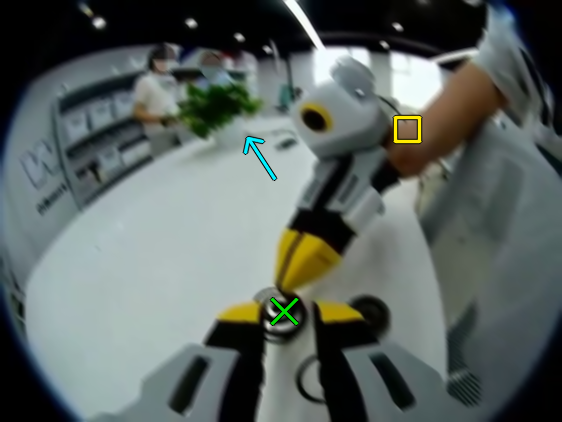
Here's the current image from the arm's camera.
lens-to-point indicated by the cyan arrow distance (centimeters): 84.3
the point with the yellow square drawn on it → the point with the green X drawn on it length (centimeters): 20.6
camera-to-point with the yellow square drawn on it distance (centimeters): 14.6
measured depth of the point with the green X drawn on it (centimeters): 13.8
